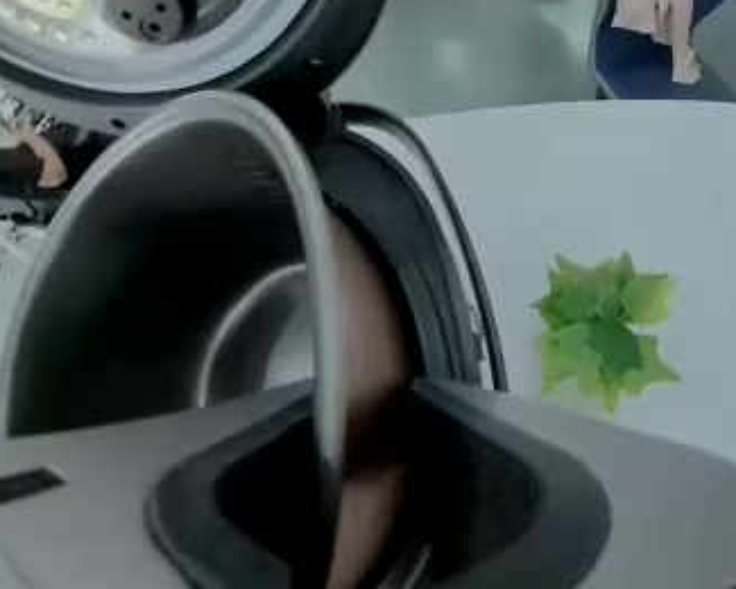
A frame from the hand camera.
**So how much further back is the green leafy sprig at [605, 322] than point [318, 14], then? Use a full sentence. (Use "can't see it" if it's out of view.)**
The green leafy sprig at [605, 322] sits deeper in the scene than point [318, 14], by 3.5 inches.

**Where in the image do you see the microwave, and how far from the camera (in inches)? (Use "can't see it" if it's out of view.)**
can't see it

